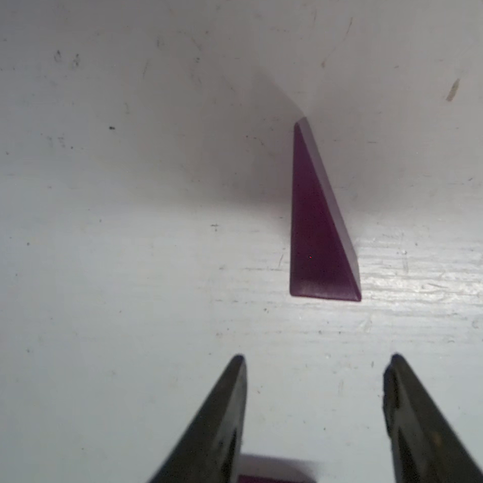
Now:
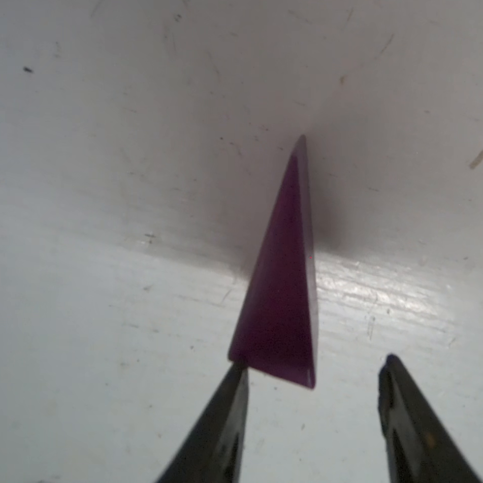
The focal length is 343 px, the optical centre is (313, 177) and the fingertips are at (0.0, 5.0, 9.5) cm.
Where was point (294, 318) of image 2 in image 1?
[330, 247]
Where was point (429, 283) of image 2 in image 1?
[444, 210]
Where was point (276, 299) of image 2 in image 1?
[312, 234]
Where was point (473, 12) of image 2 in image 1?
out of view
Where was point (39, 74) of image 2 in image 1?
[120, 129]
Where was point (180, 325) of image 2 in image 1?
[252, 293]
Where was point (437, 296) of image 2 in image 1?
[455, 220]
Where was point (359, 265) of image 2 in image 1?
[380, 209]
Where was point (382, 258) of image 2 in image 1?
[396, 198]
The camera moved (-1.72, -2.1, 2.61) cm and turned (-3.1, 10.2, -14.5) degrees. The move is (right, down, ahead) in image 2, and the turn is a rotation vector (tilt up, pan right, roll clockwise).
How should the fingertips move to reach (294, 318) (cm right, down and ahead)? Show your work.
In image 1: (330, 247)
Lens distortion: small
With the camera's turn undone = (330, 247) rotated by (3.1, -10.2, 14.5) degrees = (254, 223)
Parallax in y = 223 - 318 = -95 px
Pixels from centre = 223 - 177 = 46 px
Depth = (focal length · move down - pixels from centre · move ahead) / parallax = (343 · (-2.1) - 46 · 2.61) / (-95) = (-720.3 - 120.06) / (-95) = -840.36 / (-95) = 8.8 cm
Right of the camera ≈ -0.5 cm
Down from the camera ≈ 3.4 cm
From the fingertips = (right, down, depth) - fingertips = (-0.5, 3.4, 8.8) - (0.0, 5.0, 9.5) = (-0.5, -1.6, -0.7) cm
Between the fingers? maybe
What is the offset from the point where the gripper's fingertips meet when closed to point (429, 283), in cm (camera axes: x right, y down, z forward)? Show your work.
In image 1: (444, 210)
Lens distortion: small
With the camera's turn undone = (444, 210) rotated by (3.1, -10.2, 14.5) degrees = (369, 213)
Parallax in y = 213 - 283 = -70 px
Pixels from centre = 213 - 177 = 36 px
Depth = (focal length · move down - pixels from centre · move ahead) / parallax = (343 · (-2.1) - 36 · 2.61) / (-70) = (-720.3 - 93.96) / (-70) = -814.26 / (-70) = 11.6 cm
Right of the camera ≈ 3.9 cm
Down from the camera ≈ 3.4 cm
From the fingertips = (right, down, depth) - fingertips = (3.9, 3.4, 11.6) - (0.0, 5.0, 9.5) = (3.9, -1.6, 2.1) cm
Between the fingers? no
